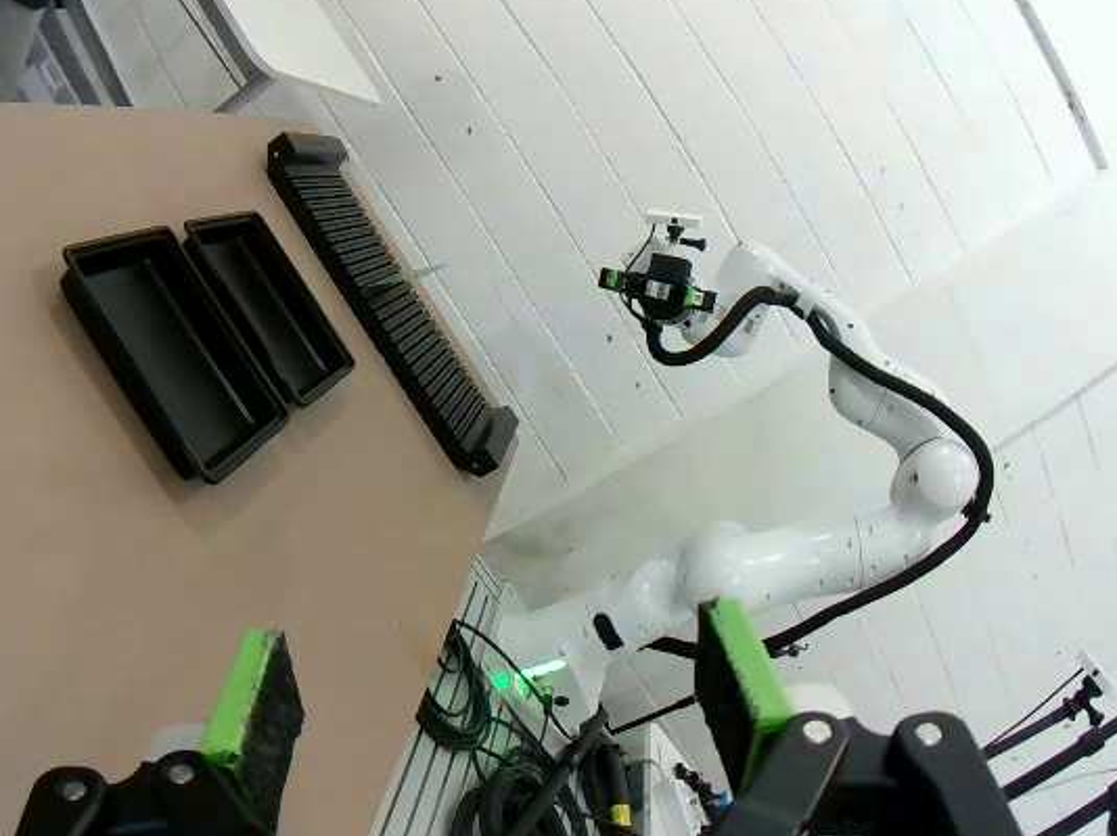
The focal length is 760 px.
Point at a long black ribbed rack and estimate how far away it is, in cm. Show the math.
Pixel: (473, 433)
Edges: (288, 135), (498, 464)
Apparent size = √((498 − 288)² + (464 − 135)²) = 390 px
Real size ≈ 47.0 cm
Depth = focal length × real size / apparent size = 760 × 47.0 / 390 = 91.6 cm
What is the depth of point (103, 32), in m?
2.10
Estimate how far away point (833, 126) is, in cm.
177.3
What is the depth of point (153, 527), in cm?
42.9
